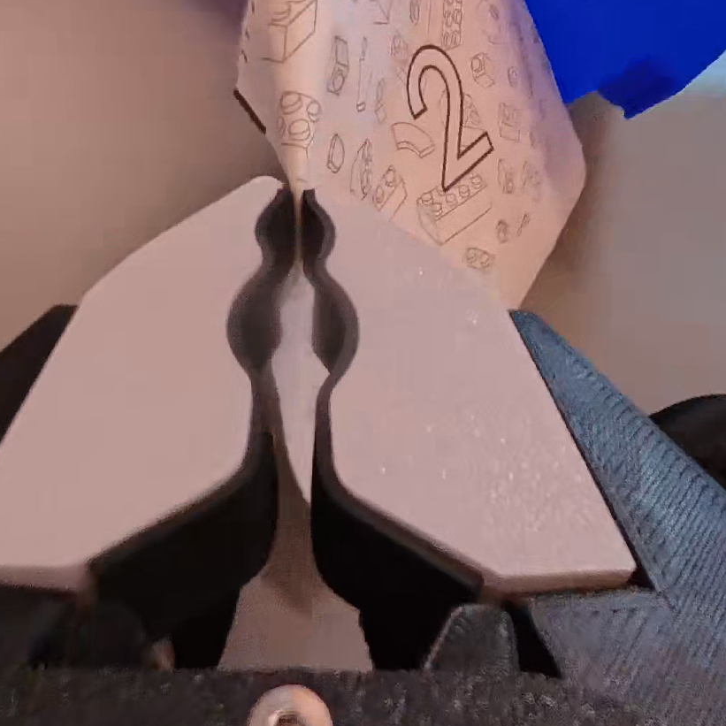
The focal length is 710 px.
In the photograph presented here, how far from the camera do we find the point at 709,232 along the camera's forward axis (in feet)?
1.14

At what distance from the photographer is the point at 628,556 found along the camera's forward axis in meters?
0.07

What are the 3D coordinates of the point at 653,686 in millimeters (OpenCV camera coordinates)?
(22, 24, 63)

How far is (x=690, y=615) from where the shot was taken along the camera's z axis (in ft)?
0.22

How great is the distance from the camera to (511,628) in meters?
0.07

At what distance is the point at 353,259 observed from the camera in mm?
103

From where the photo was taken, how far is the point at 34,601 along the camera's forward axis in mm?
63

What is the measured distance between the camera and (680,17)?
0.762ft

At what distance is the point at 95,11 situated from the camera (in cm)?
19.4

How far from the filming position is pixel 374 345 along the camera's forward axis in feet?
0.29

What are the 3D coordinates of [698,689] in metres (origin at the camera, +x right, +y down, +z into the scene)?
(0.025, 0.024, 0.063)
